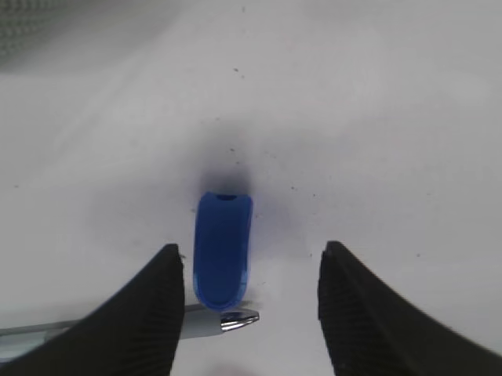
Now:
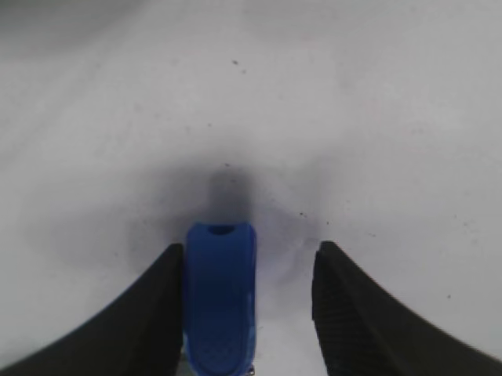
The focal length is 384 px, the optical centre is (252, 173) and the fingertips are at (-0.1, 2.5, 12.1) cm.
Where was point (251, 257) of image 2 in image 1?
[247, 218]
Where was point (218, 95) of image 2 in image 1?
[224, 94]
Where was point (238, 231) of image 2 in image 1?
[238, 199]
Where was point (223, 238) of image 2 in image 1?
[227, 203]
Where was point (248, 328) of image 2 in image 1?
[241, 271]
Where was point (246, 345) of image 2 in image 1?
[239, 282]
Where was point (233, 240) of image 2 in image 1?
[234, 205]
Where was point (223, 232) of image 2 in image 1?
[228, 199]
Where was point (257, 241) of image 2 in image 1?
[253, 207]
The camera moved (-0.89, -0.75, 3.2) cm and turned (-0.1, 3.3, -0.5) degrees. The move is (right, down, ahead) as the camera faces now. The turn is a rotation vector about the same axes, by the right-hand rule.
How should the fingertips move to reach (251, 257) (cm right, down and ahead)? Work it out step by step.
Match in image 1: (247, 218)
Lens distortion: small
With the camera's turn undone = (247, 218) rotated by (0.1, -3.3, 0.5) degrees = (224, 217)
Disparity in y = 217 - 257 = -40 px
Pixels from centre = 217 - 173 = 44 px
Depth = (focal length × move down - pixels from centre × move ahead) / disparity = (384 × (-0.75) - 44 × 3.2) / (-40) = (-288 - 140.8) / (-40) = -428.8 / (-40) = 10.7 cm
Right of the camera = (x - centre x) × depth / focal length = (251 - 252) × 10.7 / 384 = 0.0 cm
Down from the camera = (y - centre y) × depth / focal length = (257 - 173) × 10.7 / 384 = 2.3 cm
Offset = (right, down, depth) - fingertips = (0.0, 2.3, 10.7) - (-0.1, 2.5, 12.1) = (0.1, -0.2, -1.4) cm
Is that point where the fingertips would close? yes
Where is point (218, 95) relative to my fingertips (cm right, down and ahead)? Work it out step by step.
Match in image 1: (224, 94)
Lens distortion: small
With the camera's turn undone = (224, 94) rotated by (0.1, -3.3, 0.5) degrees = (202, 92)
Disparity in x = 202 - 218 = -16 px
Pixels from centre = 202 - 252 = -50 px
Depth = (focal length × move right - pixels from centre × move ahead) / disparity = (384 × (-0.89) - (-50) × 3.2) / (-16) = (-341.76 - (-160)) / (-16) = -181.76 / (-16) = 11.4 cm
Right of the camera = (x - centre x) × depth / focal length = (218 - 252) × 11.4 / 384 = -1.0 cm
Down from the camera = (y - centre y) × depth / focal length = (95 - 173) × 11.4 / 384 = -2.3 cm
Offset = (right, down, depth) - fingertips = (-1.0, -2.3, 11.4) - (-0.1, 2.5, 12.1) = (-0.9, -4.8, -0.7) cm
Is that point where the fingertips would close? no
